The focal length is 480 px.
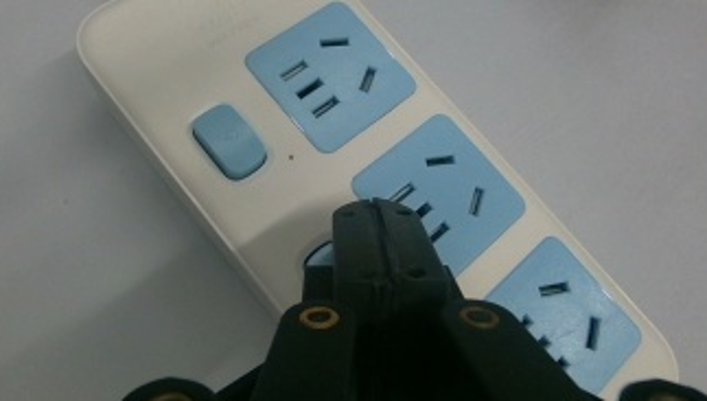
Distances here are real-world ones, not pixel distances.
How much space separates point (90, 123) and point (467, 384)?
0.415 feet

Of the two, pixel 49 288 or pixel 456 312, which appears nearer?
pixel 456 312

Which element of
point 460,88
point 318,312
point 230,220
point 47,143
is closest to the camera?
point 318,312

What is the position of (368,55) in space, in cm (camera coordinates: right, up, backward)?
(0.4, 3.8, -12.7)

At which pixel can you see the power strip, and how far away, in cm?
(180, 69), 11.5 cm

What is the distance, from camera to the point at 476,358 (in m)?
0.063

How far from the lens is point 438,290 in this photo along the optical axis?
0.252 feet

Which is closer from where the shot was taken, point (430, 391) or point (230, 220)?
point (430, 391)

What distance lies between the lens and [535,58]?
17.6 centimetres

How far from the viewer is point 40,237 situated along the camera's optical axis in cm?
12.4

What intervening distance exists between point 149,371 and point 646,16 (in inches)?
8.59

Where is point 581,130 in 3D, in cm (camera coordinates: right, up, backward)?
(8.0, 2.5, -17.2)

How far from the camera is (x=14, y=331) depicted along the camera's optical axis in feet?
0.382

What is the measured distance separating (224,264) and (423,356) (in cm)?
7.2

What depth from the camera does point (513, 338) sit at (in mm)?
68

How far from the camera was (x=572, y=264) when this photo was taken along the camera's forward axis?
0.121 m

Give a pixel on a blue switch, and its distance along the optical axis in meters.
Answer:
[226, 143], 0.111 meters

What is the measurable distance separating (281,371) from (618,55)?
0.183 m

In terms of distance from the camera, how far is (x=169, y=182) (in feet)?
0.382
